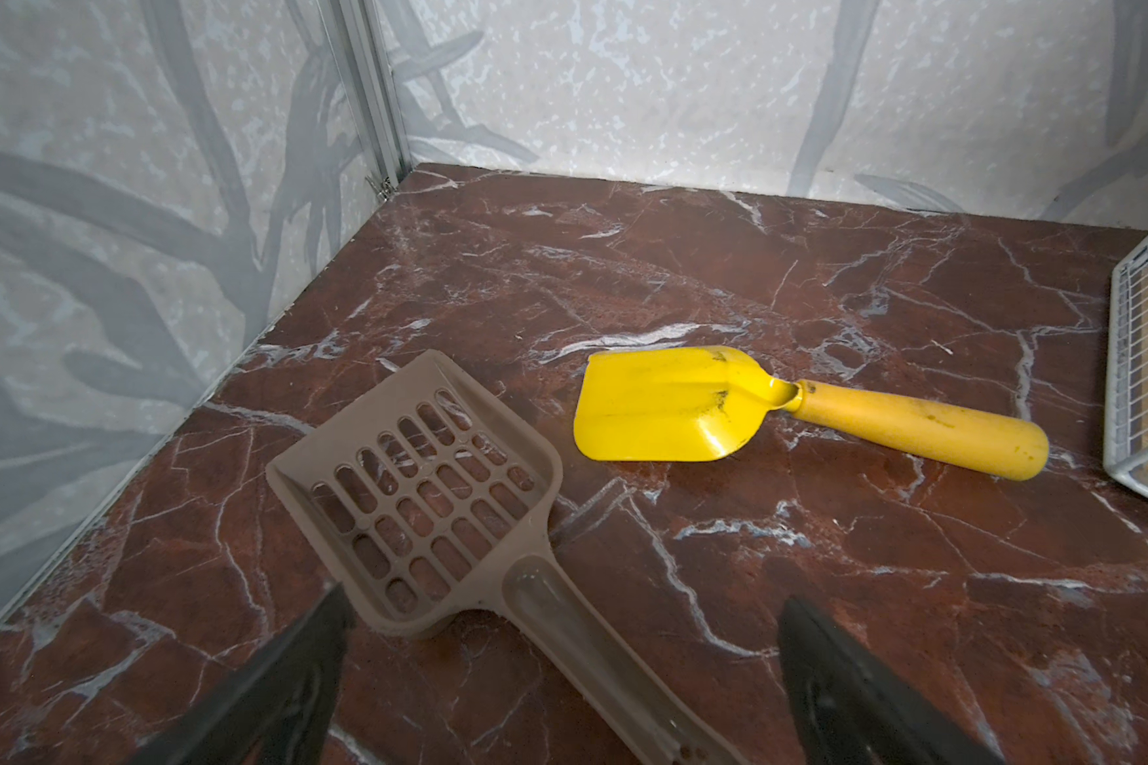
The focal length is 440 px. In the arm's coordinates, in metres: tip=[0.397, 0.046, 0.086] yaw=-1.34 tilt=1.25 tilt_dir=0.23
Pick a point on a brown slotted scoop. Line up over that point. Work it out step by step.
Brown slotted scoop: pixel (417, 488)
Where the gripper would land: (562, 704)
Gap right in the picture ≈ -0.064 m
Gap up in the picture ≈ 0.076 m
Picture right, in the arm's axes = (cos(yaw), sin(yaw)) = (cos(-1.34), sin(-1.34)) = (0.229, -0.973)
Picture up, in the arm's axes = (-sin(yaw), cos(yaw)) = (0.973, 0.229)
Move = gap right × picture right + gap up × picture up = -0.064 × (0.229, -0.973) + 0.076 × (0.973, 0.229) = (0.059, 0.080) m
New position = tip + move = (0.397, 0.046) + (0.059, 0.080) = (0.456, 0.126) m
Length of the move = √(0.059² + 0.080²) = 0.099 m
Lined up before moving (within 0.02 m)? 0.099 ≥ 0.02, so no
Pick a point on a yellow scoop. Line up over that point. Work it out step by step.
Yellow scoop: pixel (679, 403)
Where the gripper would land: (562, 704)
Gap right in the picture ≈ 0.056 m
Gap up in the picture ≈ 0.102 m
Picture right, in the arm's axes = (cos(yaw), sin(yaw)) = (cos(-1.34), sin(-1.34)) = (0.229, -0.973)
Picture up, in the arm's axes = (-sin(yaw), cos(yaw)) = (0.973, 0.229)
Move = gap right × picture right + gap up × picture up = 0.056 × (0.229, -0.973) + 0.102 × (0.973, 0.229) = (0.112, -0.031) m
New position = tip + move = (0.397, 0.046) + (0.112, -0.031) = (0.509, 0.015) m
Length of the move = √(0.112² + (-0.031)²) = 0.116 m
Lined up before moving (within 0.02 m)? 0.116 ≥ 0.02, so no
